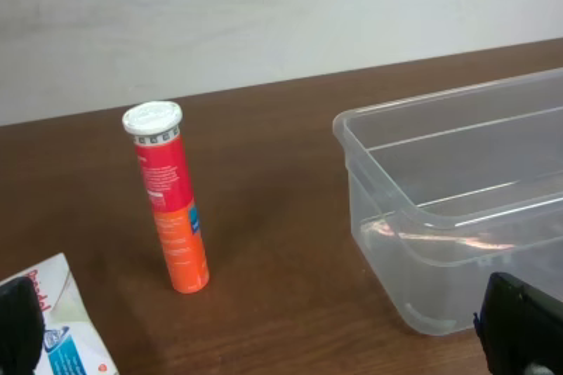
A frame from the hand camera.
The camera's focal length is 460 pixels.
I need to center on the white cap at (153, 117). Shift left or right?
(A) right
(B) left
(B)
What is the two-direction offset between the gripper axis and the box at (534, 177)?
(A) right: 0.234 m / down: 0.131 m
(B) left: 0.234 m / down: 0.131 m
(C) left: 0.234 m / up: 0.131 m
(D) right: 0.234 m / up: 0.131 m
(A)
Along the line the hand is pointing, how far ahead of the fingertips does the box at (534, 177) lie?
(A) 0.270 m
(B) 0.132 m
(A)
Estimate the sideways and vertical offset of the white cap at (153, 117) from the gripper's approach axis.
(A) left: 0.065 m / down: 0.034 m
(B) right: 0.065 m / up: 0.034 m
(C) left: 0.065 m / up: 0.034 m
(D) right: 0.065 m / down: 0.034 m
(A)
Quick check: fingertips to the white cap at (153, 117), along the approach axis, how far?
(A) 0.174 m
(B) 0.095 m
(A)
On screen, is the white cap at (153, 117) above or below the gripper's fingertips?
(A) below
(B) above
(B)
